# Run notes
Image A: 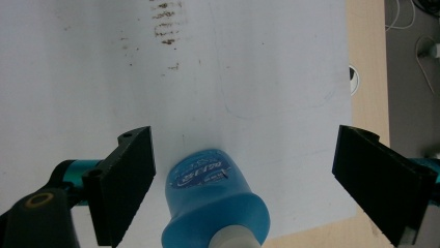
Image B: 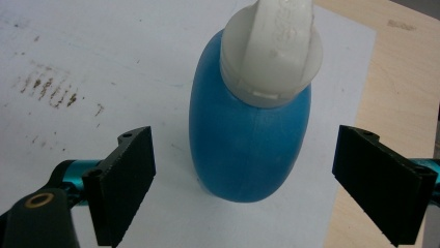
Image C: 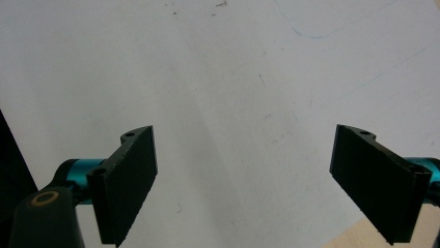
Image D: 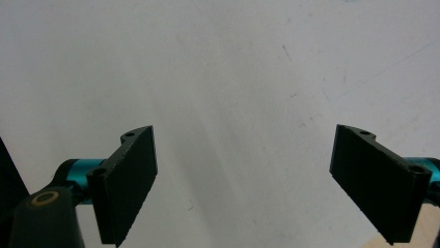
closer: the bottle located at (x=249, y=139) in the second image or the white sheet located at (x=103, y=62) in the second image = The bottle
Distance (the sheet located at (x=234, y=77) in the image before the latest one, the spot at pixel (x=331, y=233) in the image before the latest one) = 19.3 centimetres
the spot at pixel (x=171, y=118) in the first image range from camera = 30.5 centimetres
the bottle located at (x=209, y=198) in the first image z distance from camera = 16.9 centimetres
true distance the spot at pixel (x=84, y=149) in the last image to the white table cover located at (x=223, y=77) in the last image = 12.6 centimetres
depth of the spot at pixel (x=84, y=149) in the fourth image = 17.6 centimetres
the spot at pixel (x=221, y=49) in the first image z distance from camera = 30.7 centimetres
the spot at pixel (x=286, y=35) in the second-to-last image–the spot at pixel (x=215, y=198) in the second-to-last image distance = 19.5 centimetres
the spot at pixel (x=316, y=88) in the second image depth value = 28.5 centimetres
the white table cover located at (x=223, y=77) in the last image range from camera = 19.5 centimetres
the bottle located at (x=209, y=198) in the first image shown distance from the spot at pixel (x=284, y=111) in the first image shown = 20.9 centimetres
